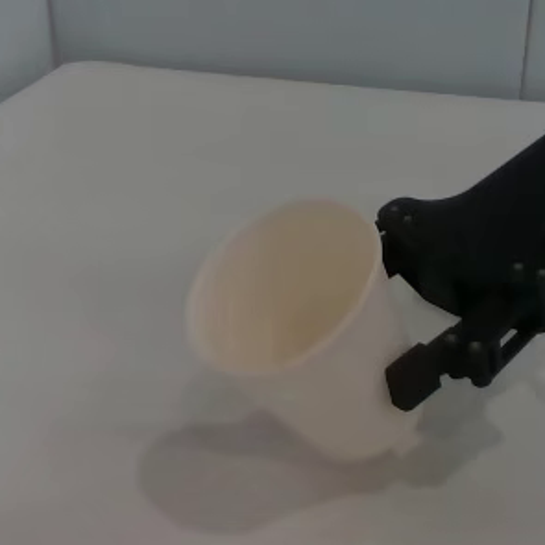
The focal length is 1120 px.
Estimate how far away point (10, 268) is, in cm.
59.3
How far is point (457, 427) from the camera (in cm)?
47.2
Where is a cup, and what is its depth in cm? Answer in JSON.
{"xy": [281, 324], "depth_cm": 42.6}
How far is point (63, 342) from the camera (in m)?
0.524
